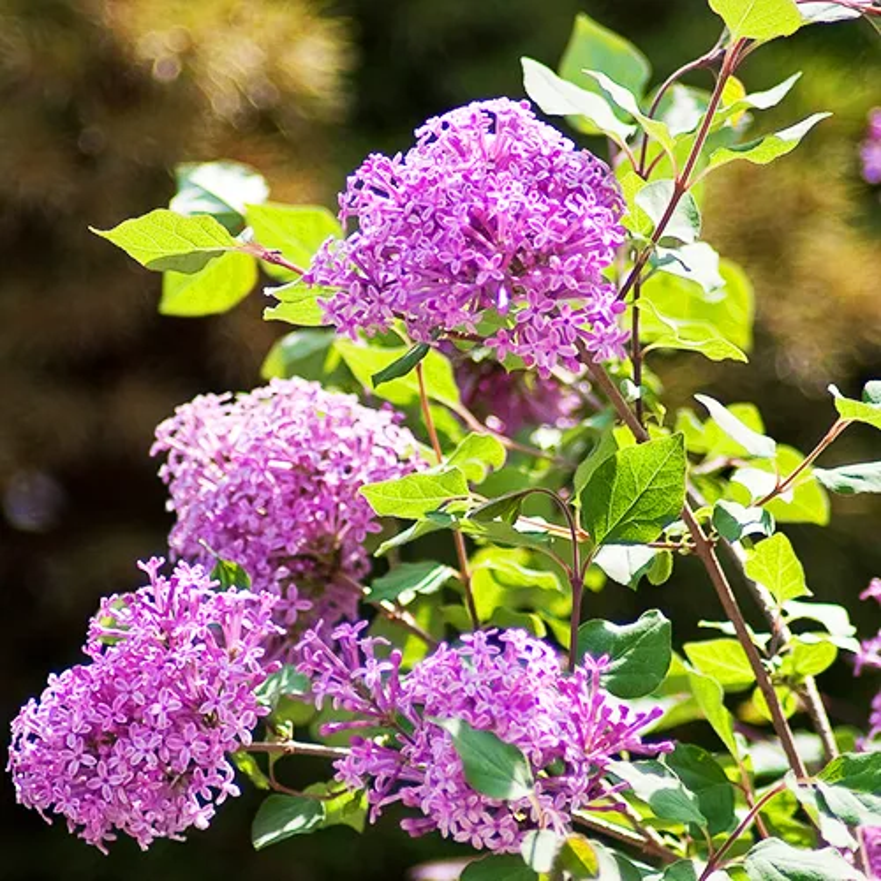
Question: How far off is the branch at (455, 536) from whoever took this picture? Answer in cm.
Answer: About 67.0 cm.

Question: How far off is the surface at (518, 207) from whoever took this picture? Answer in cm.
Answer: About 54.6 cm.

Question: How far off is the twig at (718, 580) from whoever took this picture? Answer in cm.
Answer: About 59.8 cm.

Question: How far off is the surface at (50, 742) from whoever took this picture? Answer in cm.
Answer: About 56.5 cm.

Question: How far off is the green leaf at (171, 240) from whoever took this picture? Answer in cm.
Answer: About 61.8 cm.

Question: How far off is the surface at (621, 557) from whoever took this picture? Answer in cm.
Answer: About 59.5 cm.

